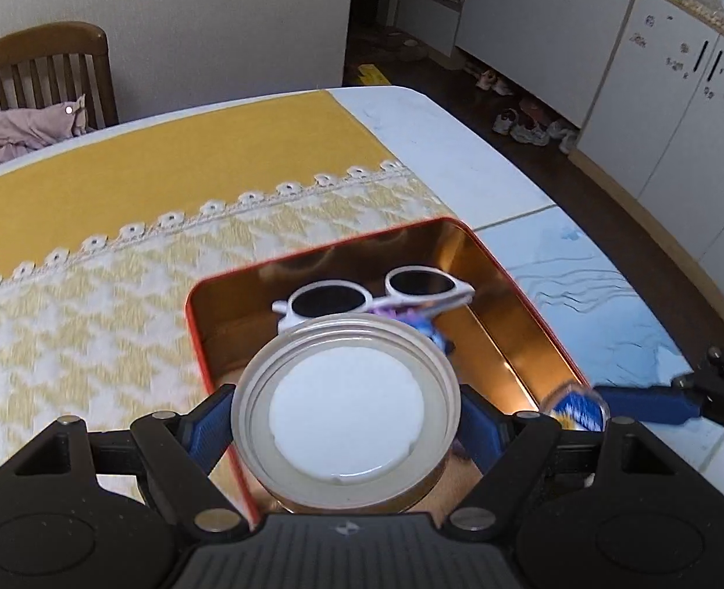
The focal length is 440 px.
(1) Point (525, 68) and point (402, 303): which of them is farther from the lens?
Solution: Point (525, 68).
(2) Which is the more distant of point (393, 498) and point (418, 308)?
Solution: Point (418, 308).
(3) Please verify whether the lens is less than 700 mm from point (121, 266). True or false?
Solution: True.
